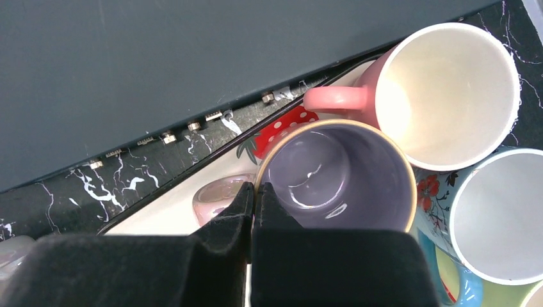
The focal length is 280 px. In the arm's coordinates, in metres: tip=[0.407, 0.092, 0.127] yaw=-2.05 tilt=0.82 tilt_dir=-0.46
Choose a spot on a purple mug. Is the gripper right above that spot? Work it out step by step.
Purple mug: at (336, 169)
Going straight down, the gripper lands at: (262, 173)
Gap right in the image ≈ 0.055 m
Gap up in the image ≈ 0.005 m
Image right, in the arm's axes = (cos(yaw), sin(yaw)) = (cos(-2.05), sin(-2.05)) = (-0.461, -0.887)
Image up, in the arm's axes = (-sin(yaw), cos(yaw)) = (0.887, -0.461)
Move = gap right * image right + gap up * image up = 0.055 * (-0.461, -0.887) + 0.005 * (0.887, -0.461) = (-0.021, -0.051) m
Target = tip + move = (0.407, 0.092) + (-0.021, -0.051) = (0.386, 0.041) m
Length of the move = sqrt((-0.021)^2 + (-0.051)^2) = 0.055 m
Lined up (within 0.02 m)? 0.055 >= 0.02, so no
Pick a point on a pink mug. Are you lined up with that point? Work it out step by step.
Pink mug: at (434, 94)
Going straight down, the gripper lands at: (262, 173)
Gap right in the image ≈ 0.130 m
Gap up in the image ≈ 0.061 m
Image right, in the arm's axes = (cos(yaw), sin(yaw)) = (cos(-2.05), sin(-2.05)) = (-0.461, -0.887)
Image up, in the arm's axes = (-sin(yaw), cos(yaw)) = (0.887, -0.461)
Move = gap right * image right + gap up * image up = 0.130 * (-0.461, -0.887) + 0.061 * (0.887, -0.461) = (-0.006, -0.143) m
Target = tip + move = (0.407, 0.092) + (-0.006, -0.143) = (0.401, -0.051) m
Length of the move = sqrt((-0.006)^2 + (-0.143)^2) = 0.143 m
Lined up (within 0.02 m)? 0.143 >= 0.02, so no
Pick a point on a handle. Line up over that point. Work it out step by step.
Handle: at (474, 292)
Going straight down, the gripper lands at: (262, 173)
Gap right in the image ≈ 0.139 m
Gap up in the image ≈ -0.073 m
Image right, in the arm's axes = (cos(yaw), sin(yaw)) = (cos(-2.05), sin(-2.05)) = (-0.461, -0.887)
Image up, in the arm's axes = (-sin(yaw), cos(yaw)) = (0.887, -0.461)
Move = gap right * image right + gap up * image up = 0.139 * (-0.461, -0.887) + (-0.073) * (0.887, -0.461) = (-0.129, -0.090) m
Target = tip + move = (0.407, 0.092) + (-0.129, -0.090) = (0.278, 0.002) m
Length of the move = sqrt((-0.129)^2 + (-0.090)^2) = 0.157 m
Lined up before moving (within 0.02 m)? 0.157 >= 0.02, so no
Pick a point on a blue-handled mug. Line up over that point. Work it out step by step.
Blue-handled mug: at (479, 201)
Going straight down, the gripper lands at: (262, 173)
Gap right in the image ≈ 0.177 m
Gap up in the image ≈ -0.024 m
Image right, in the arm's axes = (cos(yaw), sin(yaw)) = (cos(-2.05), sin(-2.05)) = (-0.461, -0.887)
Image up, in the arm's axes = (-sin(yaw), cos(yaw)) = (0.887, -0.461)
Move = gap right * image right + gap up * image up = 0.177 * (-0.461, -0.887) + (-0.024) * (0.887, -0.461) = (-0.103, -0.146) m
Target = tip + move = (0.407, 0.092) + (-0.103, -0.146) = (0.304, -0.054) m
Length of the move = sqrt((-0.103)^2 + (-0.146)^2) = 0.179 m
Lined up before moving (within 0.02 m)? 0.179 >= 0.02, so no
